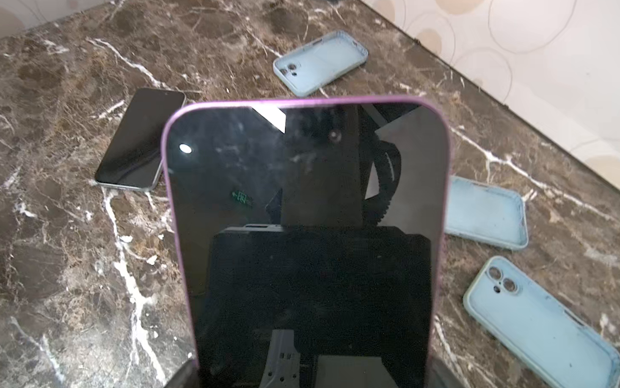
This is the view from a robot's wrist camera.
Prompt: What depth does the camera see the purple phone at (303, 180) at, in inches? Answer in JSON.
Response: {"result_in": 3.0}

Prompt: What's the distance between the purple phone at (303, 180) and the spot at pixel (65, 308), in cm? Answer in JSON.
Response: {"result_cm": 32.6}

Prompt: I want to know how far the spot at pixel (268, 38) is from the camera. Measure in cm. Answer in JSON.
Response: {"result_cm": 49.1}

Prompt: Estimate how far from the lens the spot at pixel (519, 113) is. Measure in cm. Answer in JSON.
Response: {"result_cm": 46.7}

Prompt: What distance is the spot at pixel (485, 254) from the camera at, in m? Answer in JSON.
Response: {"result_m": 0.327}

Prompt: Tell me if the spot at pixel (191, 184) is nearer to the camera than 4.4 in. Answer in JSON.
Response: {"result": true}

